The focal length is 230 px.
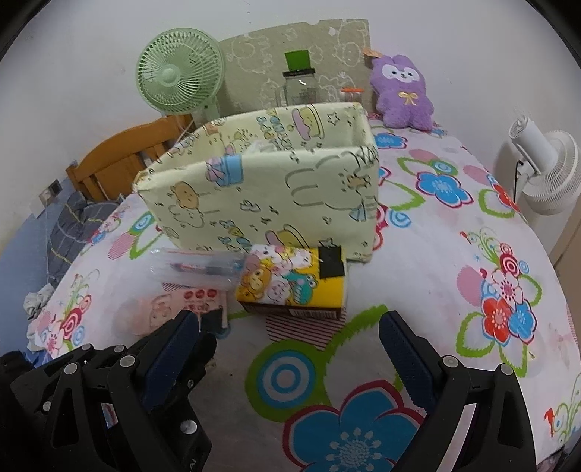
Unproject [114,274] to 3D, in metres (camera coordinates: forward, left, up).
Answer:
(0.230, 0.227, -0.046)

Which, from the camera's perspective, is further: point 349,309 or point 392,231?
point 392,231

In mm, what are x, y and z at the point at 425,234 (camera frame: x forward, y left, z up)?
(192, -129, 3)

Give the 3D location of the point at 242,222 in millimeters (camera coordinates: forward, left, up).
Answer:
(172, 36, 11)

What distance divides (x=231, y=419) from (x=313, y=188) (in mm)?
156

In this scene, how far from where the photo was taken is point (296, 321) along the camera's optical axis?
15.6 centimetres

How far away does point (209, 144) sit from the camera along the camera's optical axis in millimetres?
263

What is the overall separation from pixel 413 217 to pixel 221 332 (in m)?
0.21

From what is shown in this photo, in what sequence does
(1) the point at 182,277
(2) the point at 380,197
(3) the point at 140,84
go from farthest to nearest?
(3) the point at 140,84 > (2) the point at 380,197 > (1) the point at 182,277

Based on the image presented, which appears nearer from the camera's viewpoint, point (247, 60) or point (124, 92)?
point (247, 60)

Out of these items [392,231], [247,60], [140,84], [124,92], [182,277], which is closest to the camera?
[182,277]

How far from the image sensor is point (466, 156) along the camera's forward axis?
0.31 metres

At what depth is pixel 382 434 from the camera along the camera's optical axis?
0.09 meters

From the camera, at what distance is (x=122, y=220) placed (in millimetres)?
334

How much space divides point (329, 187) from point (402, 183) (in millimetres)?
174

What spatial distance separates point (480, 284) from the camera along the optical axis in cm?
14.0

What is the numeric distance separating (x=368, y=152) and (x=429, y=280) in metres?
0.11

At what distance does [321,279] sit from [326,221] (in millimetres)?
39

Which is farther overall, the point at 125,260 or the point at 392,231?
the point at 125,260

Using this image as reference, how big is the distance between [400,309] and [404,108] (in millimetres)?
439

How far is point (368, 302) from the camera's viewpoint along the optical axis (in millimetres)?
156

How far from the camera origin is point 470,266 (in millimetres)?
155

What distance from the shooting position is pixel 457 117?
0.47 m
